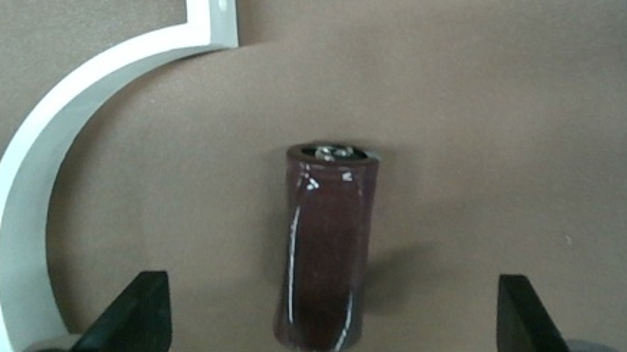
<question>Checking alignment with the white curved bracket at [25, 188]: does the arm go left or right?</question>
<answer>The answer is left.</answer>
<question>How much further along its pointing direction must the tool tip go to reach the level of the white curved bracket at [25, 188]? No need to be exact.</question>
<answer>2 cm ahead.</answer>
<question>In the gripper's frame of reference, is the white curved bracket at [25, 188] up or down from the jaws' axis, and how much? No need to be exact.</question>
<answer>Move the gripper 3 cm up.</answer>
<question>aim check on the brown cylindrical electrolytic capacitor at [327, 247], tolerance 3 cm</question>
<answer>Yes</answer>
